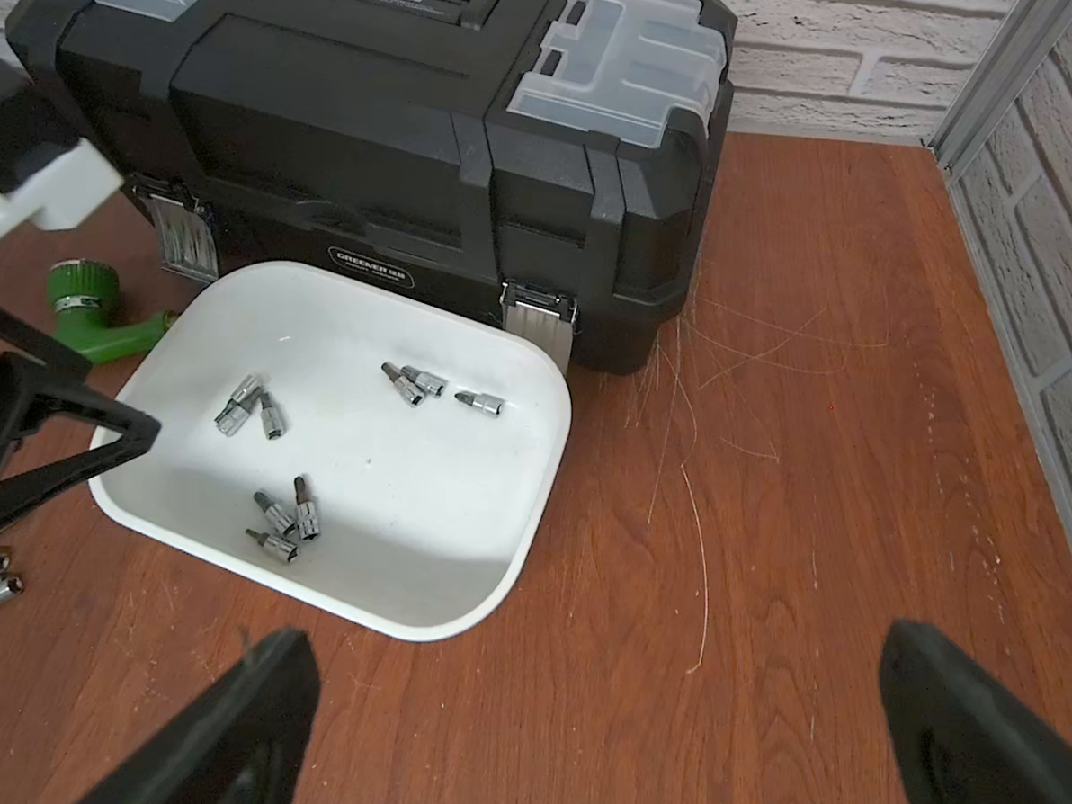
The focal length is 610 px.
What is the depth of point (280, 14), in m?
0.341
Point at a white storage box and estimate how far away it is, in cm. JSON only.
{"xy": [431, 480], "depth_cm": 38.4}
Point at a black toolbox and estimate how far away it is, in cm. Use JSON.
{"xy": [431, 110], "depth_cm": 30.8}
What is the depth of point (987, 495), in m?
0.408
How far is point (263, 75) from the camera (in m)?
0.319
